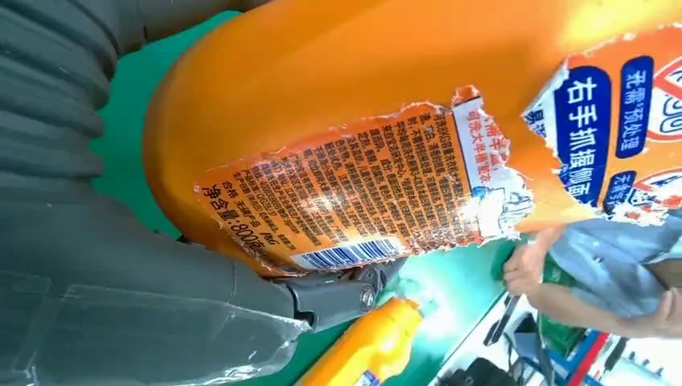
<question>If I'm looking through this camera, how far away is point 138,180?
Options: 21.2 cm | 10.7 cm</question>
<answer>21.2 cm</answer>
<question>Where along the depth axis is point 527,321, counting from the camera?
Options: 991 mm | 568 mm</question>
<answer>991 mm</answer>
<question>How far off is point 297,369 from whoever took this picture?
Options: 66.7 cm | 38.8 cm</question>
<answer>38.8 cm</answer>
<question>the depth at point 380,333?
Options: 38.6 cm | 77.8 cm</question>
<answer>38.6 cm</answer>
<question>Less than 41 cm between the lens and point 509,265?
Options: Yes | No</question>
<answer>No</answer>
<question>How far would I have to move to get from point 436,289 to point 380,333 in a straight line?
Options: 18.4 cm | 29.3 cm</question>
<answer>18.4 cm</answer>
